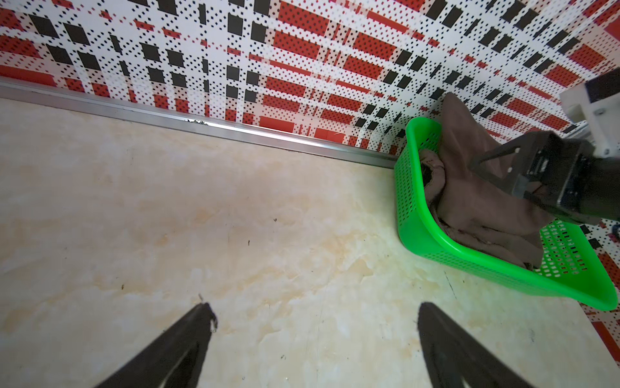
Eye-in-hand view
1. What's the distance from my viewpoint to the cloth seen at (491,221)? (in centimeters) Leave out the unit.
35.8
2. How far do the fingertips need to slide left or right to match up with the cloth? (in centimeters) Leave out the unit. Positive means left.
-29.4
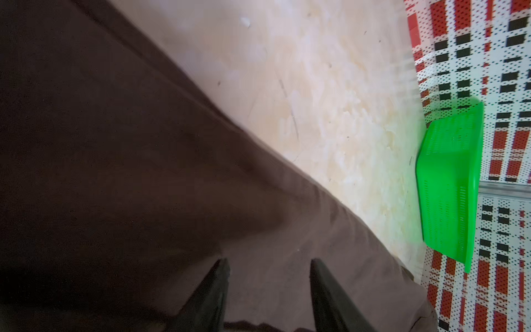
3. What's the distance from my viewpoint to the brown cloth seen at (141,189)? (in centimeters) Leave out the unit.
8.4
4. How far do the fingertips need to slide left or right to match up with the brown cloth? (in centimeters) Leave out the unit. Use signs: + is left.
5.8
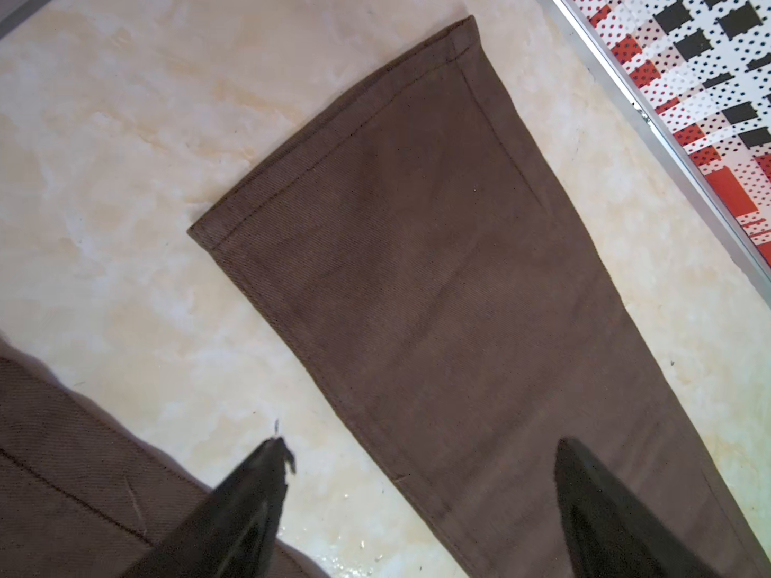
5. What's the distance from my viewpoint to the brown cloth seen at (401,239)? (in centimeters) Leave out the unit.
23.1
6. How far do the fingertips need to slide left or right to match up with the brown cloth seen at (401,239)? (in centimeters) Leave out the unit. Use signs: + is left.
1.2
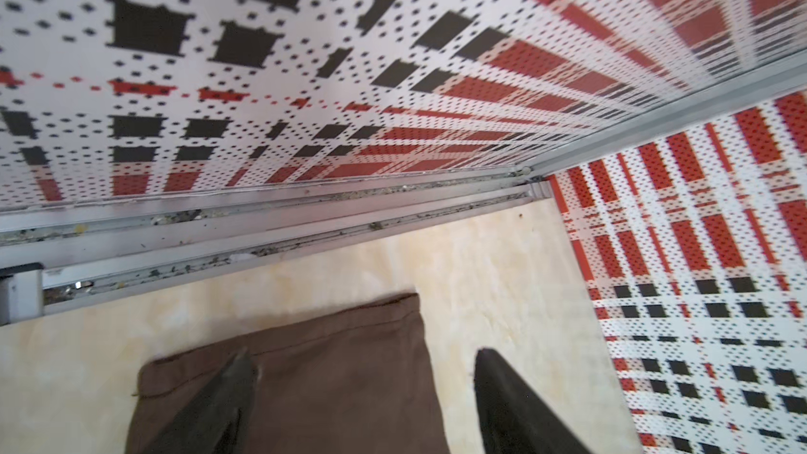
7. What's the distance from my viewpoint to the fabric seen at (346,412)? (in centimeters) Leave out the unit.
23.9
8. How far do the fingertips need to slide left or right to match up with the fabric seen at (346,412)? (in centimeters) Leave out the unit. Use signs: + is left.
1.2
